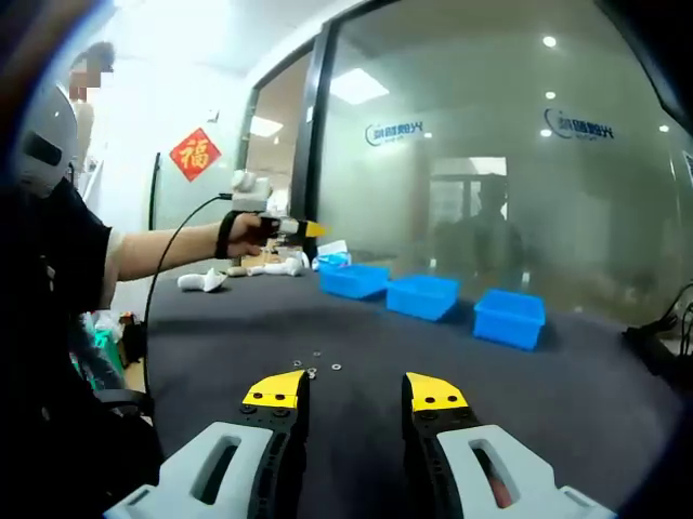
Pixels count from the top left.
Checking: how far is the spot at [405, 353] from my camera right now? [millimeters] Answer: 282 millimeters
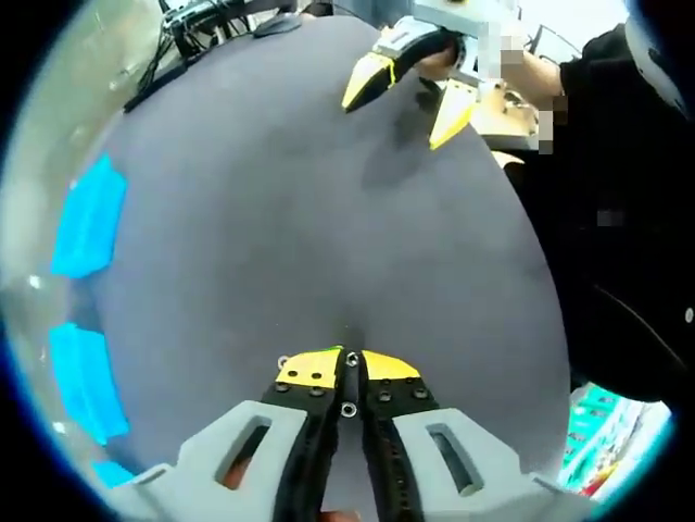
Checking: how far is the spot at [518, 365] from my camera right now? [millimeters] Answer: 124 millimeters
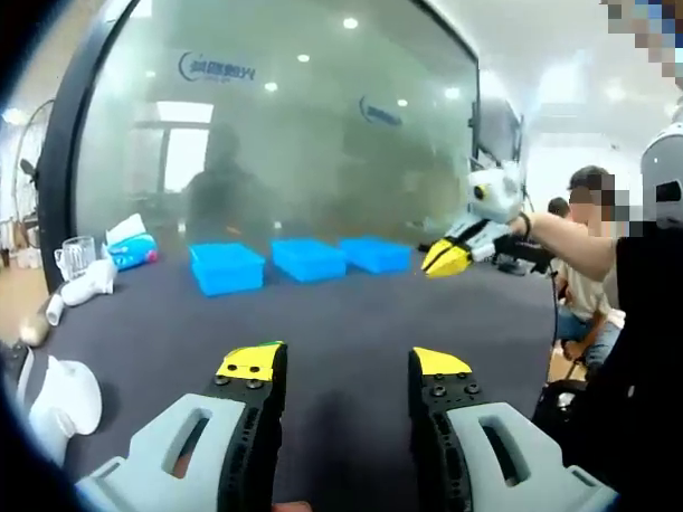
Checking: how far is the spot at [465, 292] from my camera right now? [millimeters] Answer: 468 millimeters
